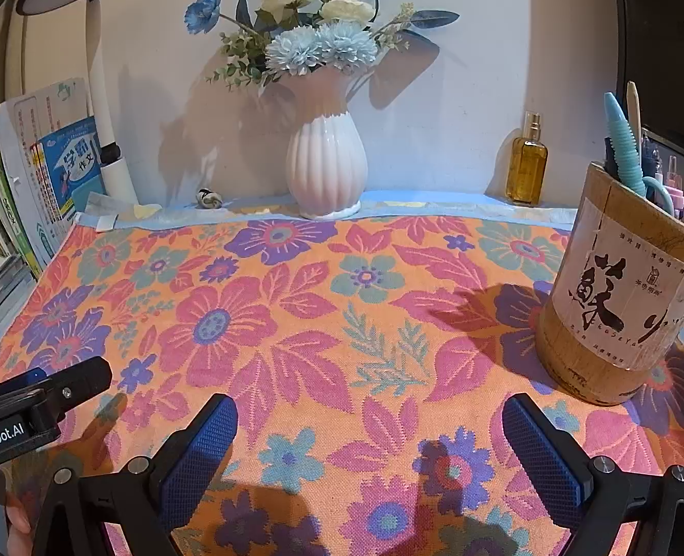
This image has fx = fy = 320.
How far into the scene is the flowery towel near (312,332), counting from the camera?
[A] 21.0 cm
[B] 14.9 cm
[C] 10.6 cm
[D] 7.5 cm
A
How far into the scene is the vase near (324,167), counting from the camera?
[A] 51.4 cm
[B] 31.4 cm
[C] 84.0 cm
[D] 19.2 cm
B
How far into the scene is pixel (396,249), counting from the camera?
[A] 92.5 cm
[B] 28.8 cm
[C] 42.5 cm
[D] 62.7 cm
B
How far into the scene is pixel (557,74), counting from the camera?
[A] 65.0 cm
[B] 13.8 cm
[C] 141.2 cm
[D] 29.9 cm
D
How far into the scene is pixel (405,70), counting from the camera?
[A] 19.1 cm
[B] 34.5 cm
B
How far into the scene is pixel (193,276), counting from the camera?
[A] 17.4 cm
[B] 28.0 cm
B
